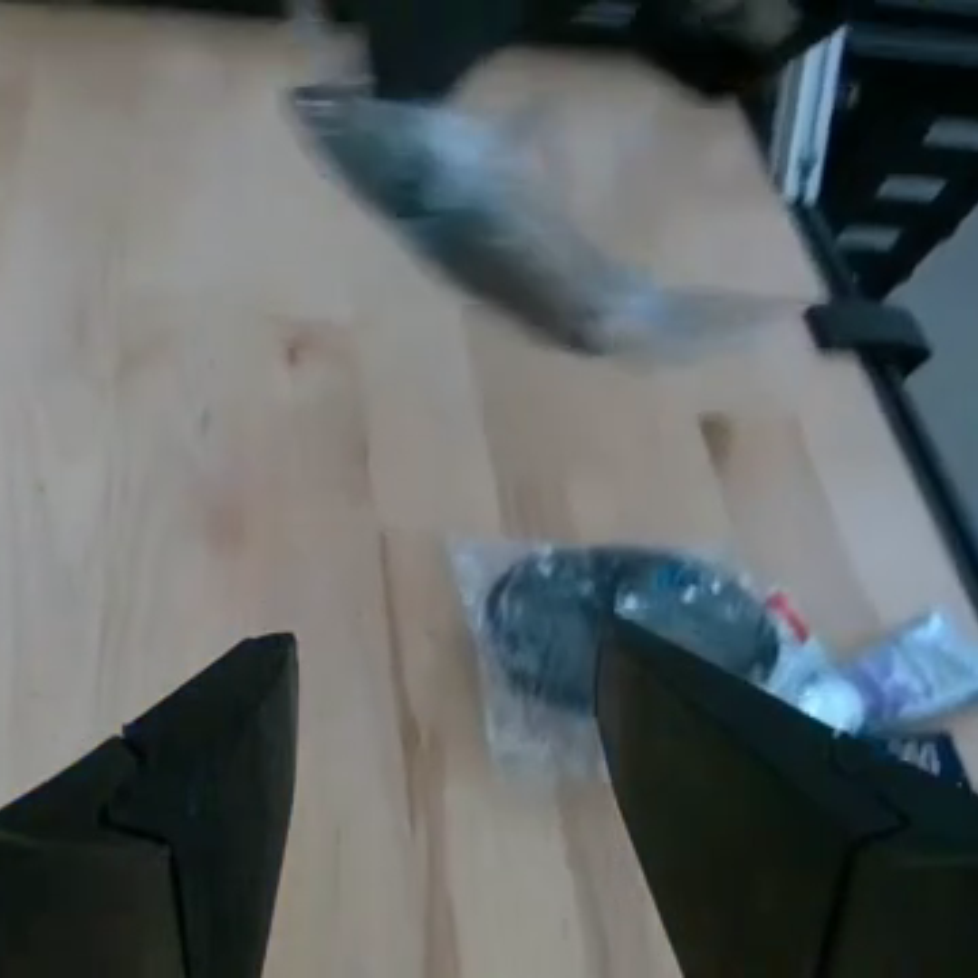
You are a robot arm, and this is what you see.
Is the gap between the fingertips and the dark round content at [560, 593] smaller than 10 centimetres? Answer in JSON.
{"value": false}
